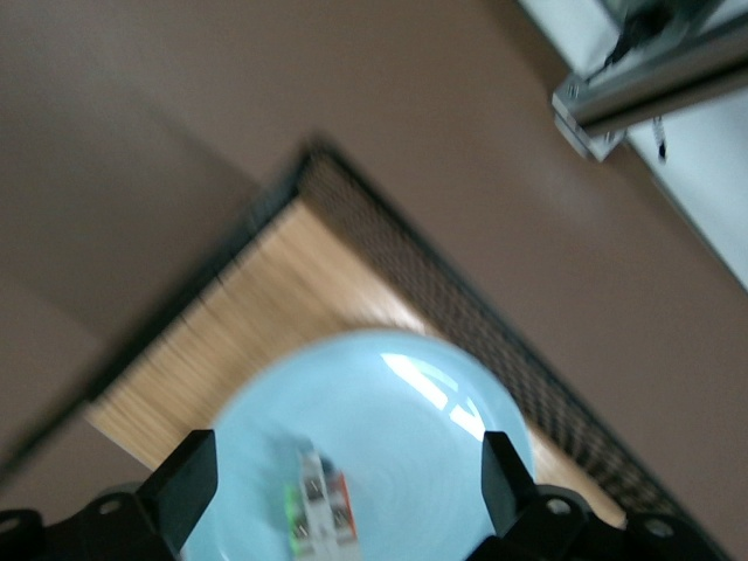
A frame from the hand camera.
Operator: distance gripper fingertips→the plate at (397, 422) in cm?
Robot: 8.7 centimetres
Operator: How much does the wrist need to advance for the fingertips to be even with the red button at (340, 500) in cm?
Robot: 7.0 centimetres
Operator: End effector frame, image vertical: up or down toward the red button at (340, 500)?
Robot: Down
